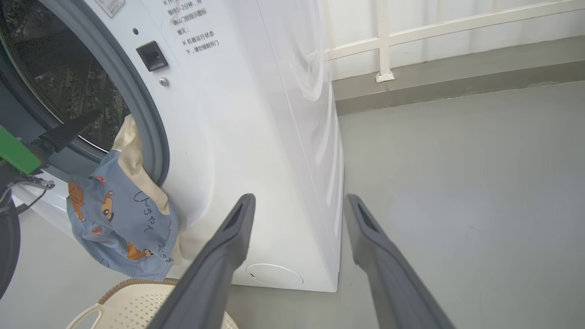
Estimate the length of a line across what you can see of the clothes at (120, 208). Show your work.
Real span ~ 13.4 cm
Endpoints: (72, 230), (161, 190)
Span in pixels = sqrt((161 - 72)**2 + (230 - 190)**2) = 98 px
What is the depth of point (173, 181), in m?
0.307
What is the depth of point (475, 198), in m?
0.492
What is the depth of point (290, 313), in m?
0.422
